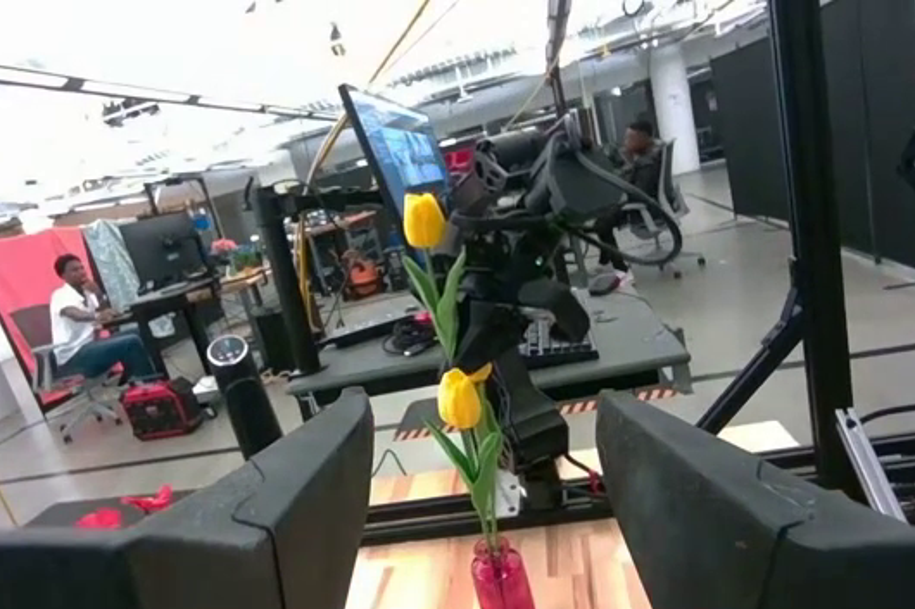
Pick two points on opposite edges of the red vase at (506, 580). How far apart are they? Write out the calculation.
Real size ≈ 4.8 cm
Opposite edges: (476, 588), (524, 576)
Size in the image = √((524 - 476)² + (588 - 576)²) = 49 px
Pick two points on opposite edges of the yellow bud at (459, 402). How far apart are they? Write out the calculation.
Real size ≈ 4.6 cm
Opposite edges: (459, 370), (459, 428)
Size in the image = 428 - 370 = 58 px
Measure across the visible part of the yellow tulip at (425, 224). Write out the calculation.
Real size ≈ 4.3 cm
Opposite edges: (425, 194), (425, 247)
Size in the image = 247 - 194 = 53 px
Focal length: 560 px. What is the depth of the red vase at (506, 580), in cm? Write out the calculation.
Distance from the camera = focal length × real size / size in the image = 560 × 4.8 / 49 = 54.9 cm
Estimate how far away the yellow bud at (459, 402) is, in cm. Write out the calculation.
Distance from the camera = focal length × real size / size in the image = 560 × 4.6 / 58 = 44.4 cm
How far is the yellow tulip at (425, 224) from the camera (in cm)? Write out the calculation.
Distance from the camera = focal length × real size / size in the image = 560 × 4.3 / 53 = 45.4 cm
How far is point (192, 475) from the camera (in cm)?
320.6
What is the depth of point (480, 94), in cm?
495.9
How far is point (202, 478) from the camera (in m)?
3.149
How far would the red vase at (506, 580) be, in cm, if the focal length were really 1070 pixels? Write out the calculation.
Distance from the camera = focal length × real size / size in the image = 1070 × 4.8 / 49 = 104.8 cm
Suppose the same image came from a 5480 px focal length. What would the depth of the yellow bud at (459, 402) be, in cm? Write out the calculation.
Distance from the camera = focal length × real size / size in the image = 5480 × 4.6 / 58 = 434.6 cm
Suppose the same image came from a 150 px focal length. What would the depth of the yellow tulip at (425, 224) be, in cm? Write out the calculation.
Distance from the camera = focal length × real size / size in the image = 150 × 4.3 / 53 = 12.2 cm
